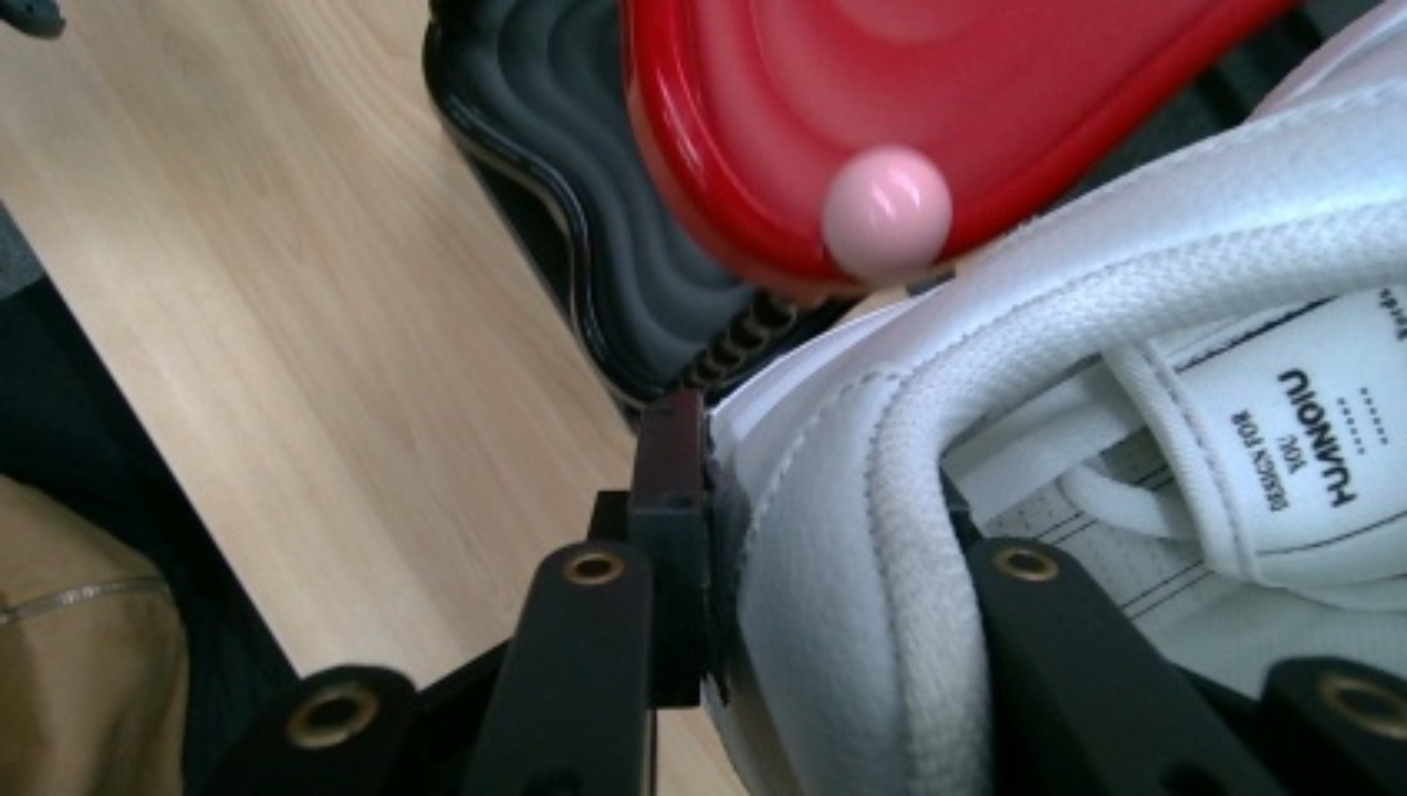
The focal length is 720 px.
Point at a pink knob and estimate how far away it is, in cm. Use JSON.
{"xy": [887, 207], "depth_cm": 16.7}
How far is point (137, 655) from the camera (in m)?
0.43
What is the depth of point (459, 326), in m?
0.48
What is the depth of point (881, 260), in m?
0.17
